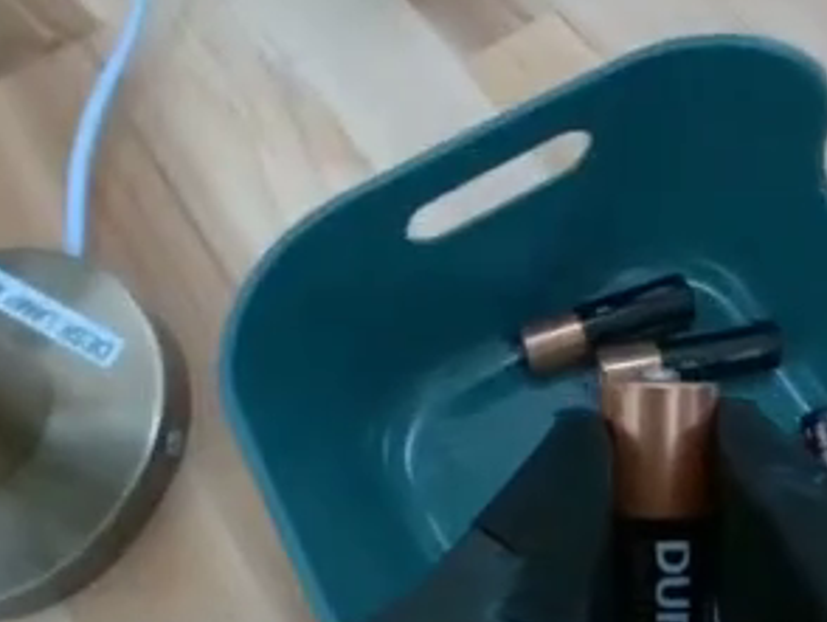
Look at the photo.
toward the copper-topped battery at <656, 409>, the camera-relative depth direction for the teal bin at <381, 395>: closer
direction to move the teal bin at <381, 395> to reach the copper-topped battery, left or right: right
